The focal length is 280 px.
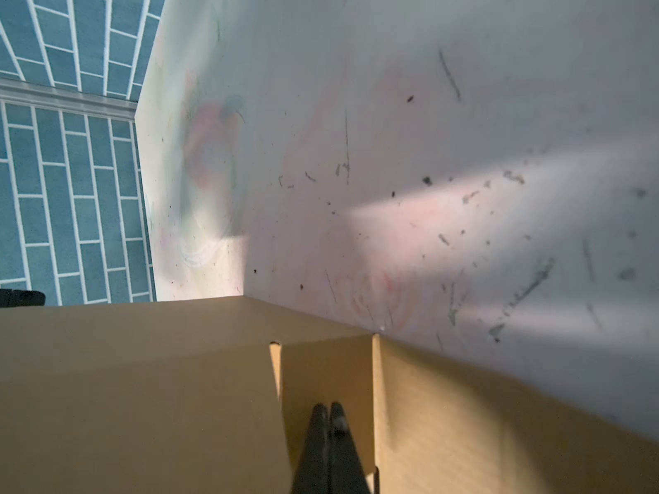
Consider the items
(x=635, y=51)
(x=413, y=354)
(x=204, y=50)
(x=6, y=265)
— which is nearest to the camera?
(x=635, y=51)

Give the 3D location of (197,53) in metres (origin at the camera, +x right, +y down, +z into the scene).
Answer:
(-0.129, -0.177, 0.275)

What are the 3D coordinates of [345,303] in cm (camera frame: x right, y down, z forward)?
(0.8, 2.7, 13.9)

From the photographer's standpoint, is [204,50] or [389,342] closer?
[389,342]

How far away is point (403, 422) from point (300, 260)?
9.3cm

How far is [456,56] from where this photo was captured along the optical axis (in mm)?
91

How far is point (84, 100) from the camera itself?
23.37 inches

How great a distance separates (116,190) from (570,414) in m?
0.819

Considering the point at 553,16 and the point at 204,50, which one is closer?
the point at 553,16

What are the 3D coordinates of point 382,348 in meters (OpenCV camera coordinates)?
(0.023, 0.041, 0.121)

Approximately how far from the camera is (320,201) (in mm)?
148

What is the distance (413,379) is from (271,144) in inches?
5.93

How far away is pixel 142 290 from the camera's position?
2.190 feet

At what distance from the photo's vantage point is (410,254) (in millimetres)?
109

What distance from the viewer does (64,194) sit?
0.585m

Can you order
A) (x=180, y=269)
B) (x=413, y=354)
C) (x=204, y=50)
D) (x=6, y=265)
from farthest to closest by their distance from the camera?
(x=6, y=265) > (x=180, y=269) > (x=204, y=50) > (x=413, y=354)

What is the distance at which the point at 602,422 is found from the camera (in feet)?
0.227

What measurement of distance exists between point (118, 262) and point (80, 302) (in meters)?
0.106

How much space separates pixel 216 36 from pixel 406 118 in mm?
216

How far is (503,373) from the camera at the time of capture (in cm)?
8.7

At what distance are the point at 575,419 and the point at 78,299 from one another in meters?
0.805

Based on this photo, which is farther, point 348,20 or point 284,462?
point 348,20

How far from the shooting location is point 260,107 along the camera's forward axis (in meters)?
0.190
